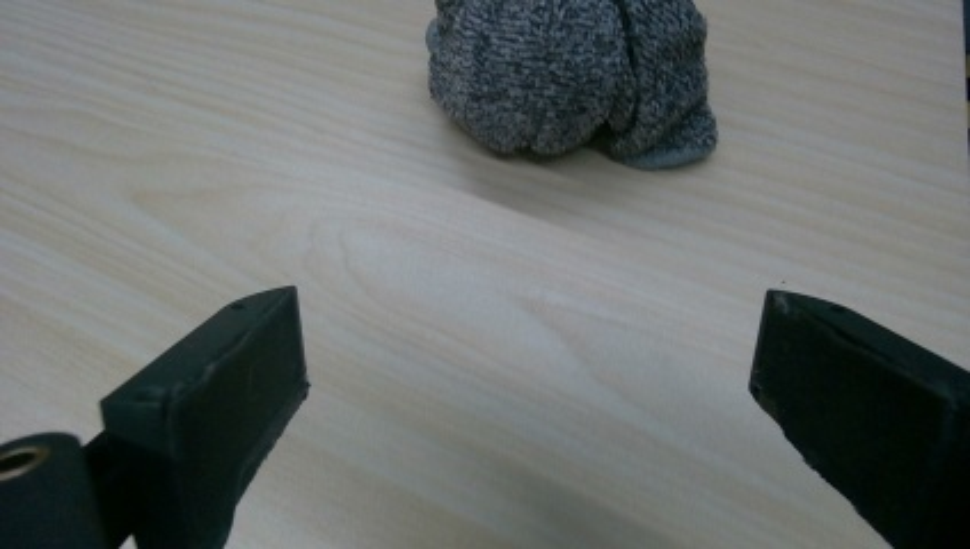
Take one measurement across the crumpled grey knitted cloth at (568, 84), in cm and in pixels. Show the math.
Physical span ≈ 10.2 cm
Edges: (428, 84), (708, 84)
Span in the image = 708 − 428 = 280 px
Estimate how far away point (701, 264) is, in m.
0.178
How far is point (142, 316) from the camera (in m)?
0.171
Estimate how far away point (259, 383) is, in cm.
7.4
